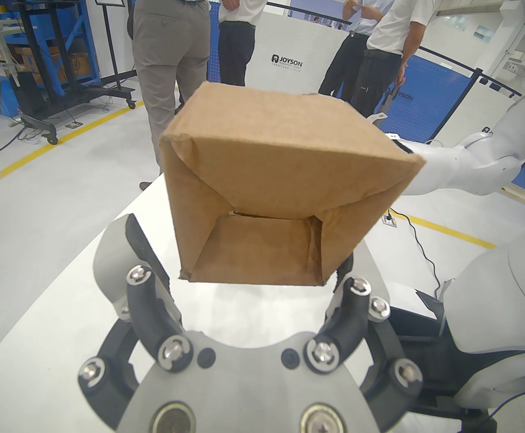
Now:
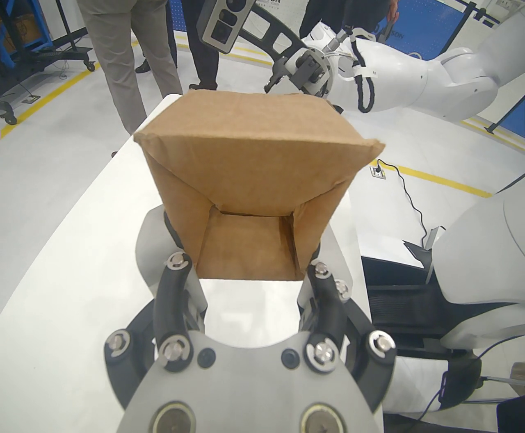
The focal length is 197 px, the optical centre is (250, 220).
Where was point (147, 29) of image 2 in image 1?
[189, 82]
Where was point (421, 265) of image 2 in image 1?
[434, 316]
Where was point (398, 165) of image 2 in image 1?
[408, 215]
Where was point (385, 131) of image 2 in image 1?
hidden
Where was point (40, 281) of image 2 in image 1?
[69, 286]
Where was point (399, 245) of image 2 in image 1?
[411, 293]
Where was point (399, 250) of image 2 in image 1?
[411, 298]
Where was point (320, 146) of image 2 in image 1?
moved
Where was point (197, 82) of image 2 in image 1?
hidden
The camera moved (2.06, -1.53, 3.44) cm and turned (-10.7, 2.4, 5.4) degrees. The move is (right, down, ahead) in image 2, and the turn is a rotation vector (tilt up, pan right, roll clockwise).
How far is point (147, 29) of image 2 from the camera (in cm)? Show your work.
Match in image 1: (189, 82)
Lens distortion: too large to triangulate
Estimated depth ≈ 81.2 cm
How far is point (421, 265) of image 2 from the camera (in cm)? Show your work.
Match in image 1: (434, 316)
Lens distortion: too large to triangulate
Estimated depth ≈ 71.2 cm
